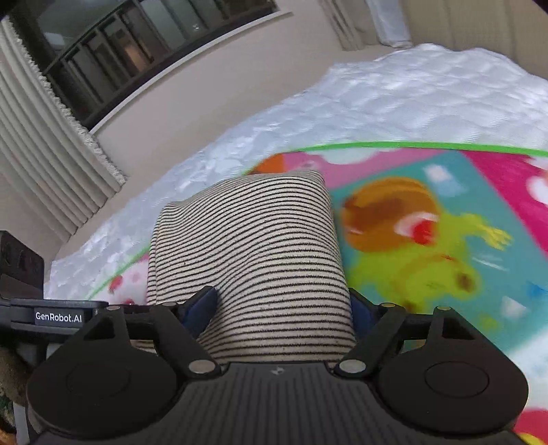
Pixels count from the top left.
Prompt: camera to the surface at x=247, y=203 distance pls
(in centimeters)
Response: 15.0 cm

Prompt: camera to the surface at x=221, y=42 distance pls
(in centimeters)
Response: 104.5 cm

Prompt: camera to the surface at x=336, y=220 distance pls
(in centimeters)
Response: 22.0 cm

